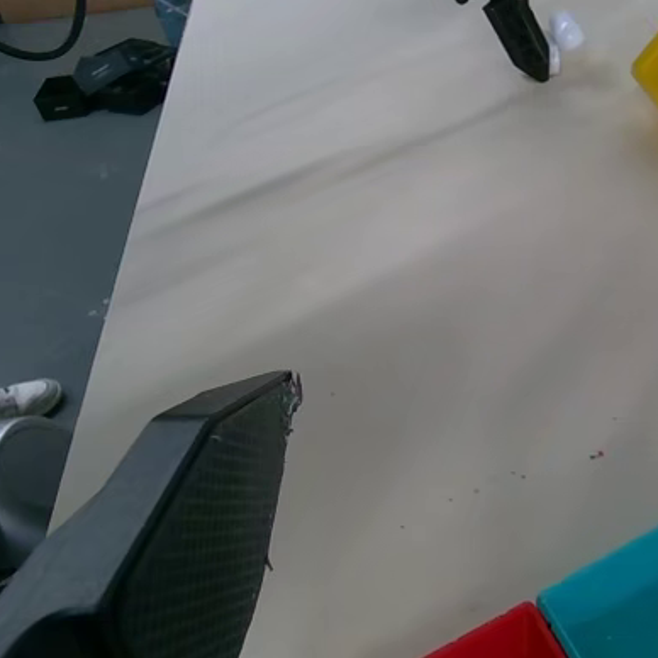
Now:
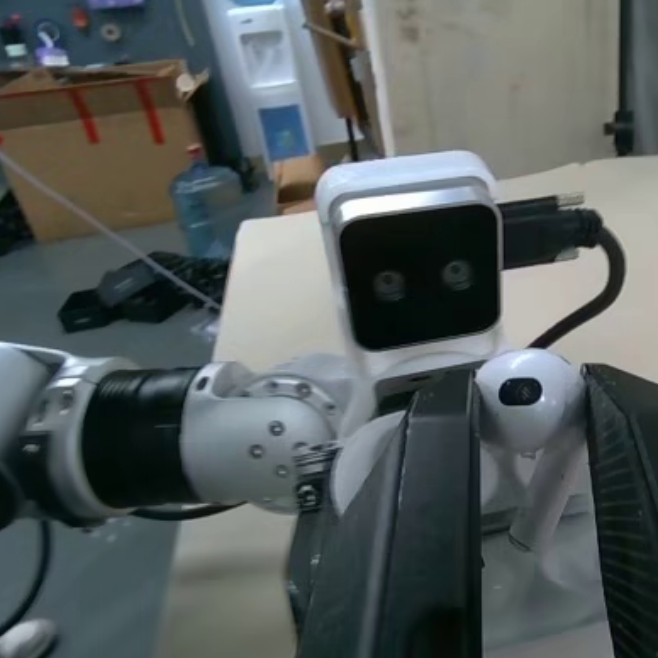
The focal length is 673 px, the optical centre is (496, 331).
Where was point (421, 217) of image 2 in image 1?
out of view
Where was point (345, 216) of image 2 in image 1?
out of view
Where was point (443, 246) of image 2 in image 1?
out of view
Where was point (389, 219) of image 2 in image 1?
out of view
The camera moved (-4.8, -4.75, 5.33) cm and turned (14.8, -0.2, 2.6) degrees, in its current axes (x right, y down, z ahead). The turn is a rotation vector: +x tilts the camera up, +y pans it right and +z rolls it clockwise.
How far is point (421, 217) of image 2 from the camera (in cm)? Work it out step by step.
Match in image 1: out of view, so can't triangulate
Depth ~ 15.9 cm
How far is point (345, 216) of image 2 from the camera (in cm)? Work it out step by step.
Match in image 1: out of view, so can't triangulate
Depth ~ 15.5 cm
